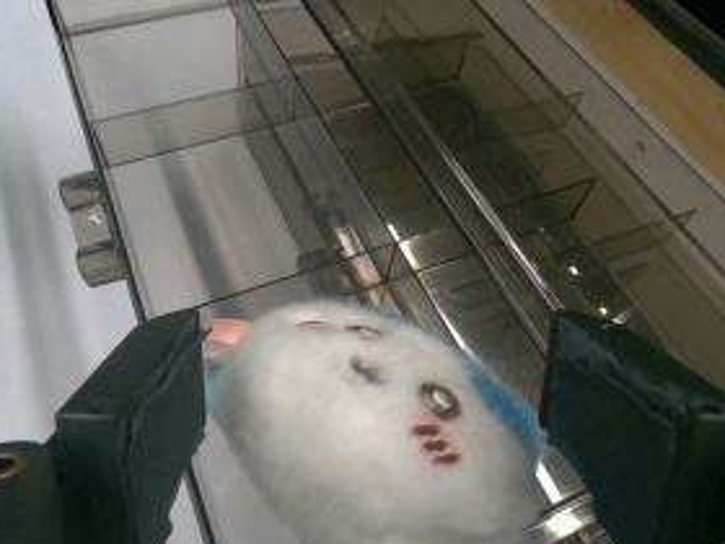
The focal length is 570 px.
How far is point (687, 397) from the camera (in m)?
0.068
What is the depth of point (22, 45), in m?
0.310
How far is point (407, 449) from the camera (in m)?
0.085
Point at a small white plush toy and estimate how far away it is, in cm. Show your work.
Pixel: (384, 439)
Edges: (301, 535), (450, 349)
Span in pixels = sqrt((450 - 301)^2 + (535 - 349)^2) = 238 px
Physical span: about 3.8 cm
Distance from the camera = focal length * physical span / span in pixels = 570 * 3.8 / 238 = 9.1 cm
